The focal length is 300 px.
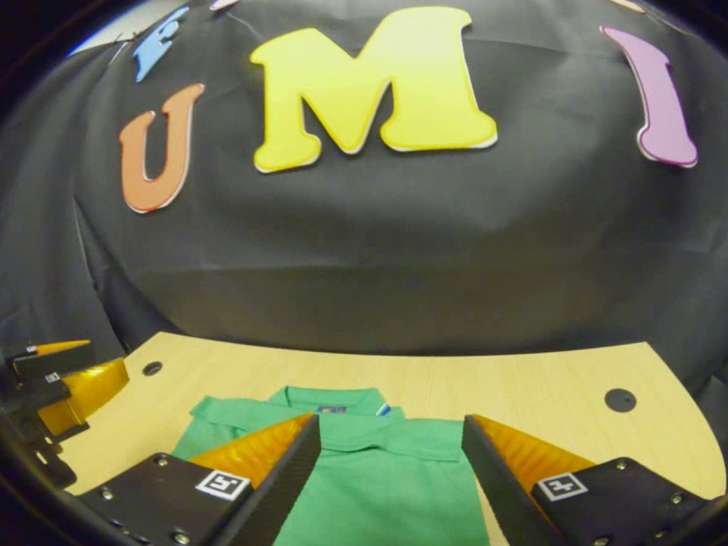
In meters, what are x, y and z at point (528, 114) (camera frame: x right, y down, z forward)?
(0.215, -0.253, 0.301)

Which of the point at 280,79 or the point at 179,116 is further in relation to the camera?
the point at 179,116

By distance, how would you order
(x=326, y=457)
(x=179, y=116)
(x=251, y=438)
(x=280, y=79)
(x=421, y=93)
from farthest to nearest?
(x=179, y=116) > (x=280, y=79) > (x=421, y=93) > (x=326, y=457) > (x=251, y=438)

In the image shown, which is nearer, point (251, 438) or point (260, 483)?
point (260, 483)

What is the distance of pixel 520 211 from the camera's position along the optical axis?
35.1 cm

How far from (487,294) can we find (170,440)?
0.568m

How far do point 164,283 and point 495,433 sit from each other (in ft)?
2.431

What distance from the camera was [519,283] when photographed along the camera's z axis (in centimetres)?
39.4

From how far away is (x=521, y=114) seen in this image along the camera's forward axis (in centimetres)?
30.5

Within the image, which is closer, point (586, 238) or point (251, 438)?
point (251, 438)

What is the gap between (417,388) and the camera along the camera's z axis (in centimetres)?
40.9

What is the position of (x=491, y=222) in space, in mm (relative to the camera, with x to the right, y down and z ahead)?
(172, -80, 369)

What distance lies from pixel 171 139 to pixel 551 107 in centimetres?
69.7

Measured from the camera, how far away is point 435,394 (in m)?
0.389

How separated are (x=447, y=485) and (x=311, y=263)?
1.317 ft

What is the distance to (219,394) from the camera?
428mm

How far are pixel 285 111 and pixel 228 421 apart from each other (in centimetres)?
54.9

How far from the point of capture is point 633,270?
1.083ft

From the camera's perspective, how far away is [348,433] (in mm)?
329

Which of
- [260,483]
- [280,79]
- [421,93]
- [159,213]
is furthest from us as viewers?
[159,213]

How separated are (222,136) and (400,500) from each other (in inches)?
25.92

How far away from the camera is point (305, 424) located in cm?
12.9

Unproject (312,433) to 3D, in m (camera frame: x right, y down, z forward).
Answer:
(-0.028, 0.091, 0.127)
